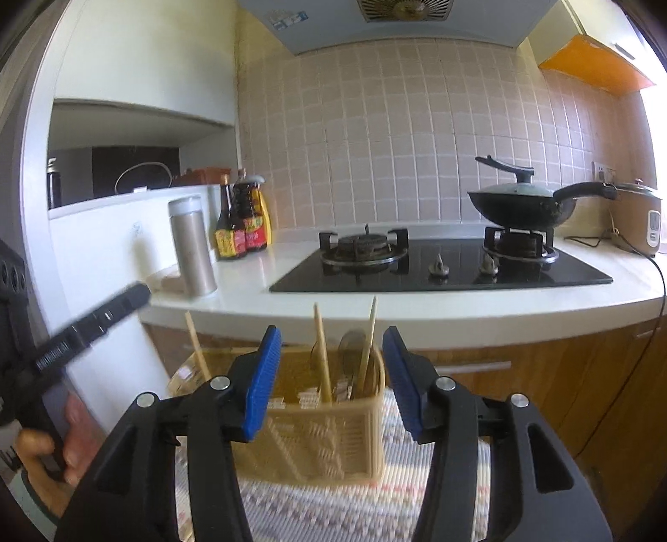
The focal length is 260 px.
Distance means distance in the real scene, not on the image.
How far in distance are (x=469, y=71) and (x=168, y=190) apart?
1.071m

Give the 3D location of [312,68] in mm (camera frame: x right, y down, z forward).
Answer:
(-80, -765, 766)

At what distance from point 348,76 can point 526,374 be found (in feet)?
3.339

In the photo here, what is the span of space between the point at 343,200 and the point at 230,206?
0.393 meters

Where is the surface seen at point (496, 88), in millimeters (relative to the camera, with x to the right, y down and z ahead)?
(590, -661, 629)

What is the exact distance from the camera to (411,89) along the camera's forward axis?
720 millimetres

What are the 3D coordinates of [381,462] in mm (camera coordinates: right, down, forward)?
(49, 198, 213)

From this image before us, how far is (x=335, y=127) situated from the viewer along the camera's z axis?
82.8 centimetres

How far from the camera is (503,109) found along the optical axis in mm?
651

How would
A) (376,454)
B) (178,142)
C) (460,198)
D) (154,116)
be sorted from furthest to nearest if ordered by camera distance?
(178,142), (460,198), (154,116), (376,454)

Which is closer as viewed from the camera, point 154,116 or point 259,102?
point 154,116

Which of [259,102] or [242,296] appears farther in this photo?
[259,102]

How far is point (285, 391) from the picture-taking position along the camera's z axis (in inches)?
9.76

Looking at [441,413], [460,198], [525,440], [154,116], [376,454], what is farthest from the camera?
[460,198]

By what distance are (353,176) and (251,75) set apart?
0.630m

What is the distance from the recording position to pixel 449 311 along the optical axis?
0.339m

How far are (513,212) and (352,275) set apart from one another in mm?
389

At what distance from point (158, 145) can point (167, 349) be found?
86.5cm

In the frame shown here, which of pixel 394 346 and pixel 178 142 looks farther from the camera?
pixel 178 142

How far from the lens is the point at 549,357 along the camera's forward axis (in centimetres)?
31.3

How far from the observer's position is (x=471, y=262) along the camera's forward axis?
0.515 m

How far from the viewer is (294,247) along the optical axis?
0.888 m

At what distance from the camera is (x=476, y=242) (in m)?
0.694
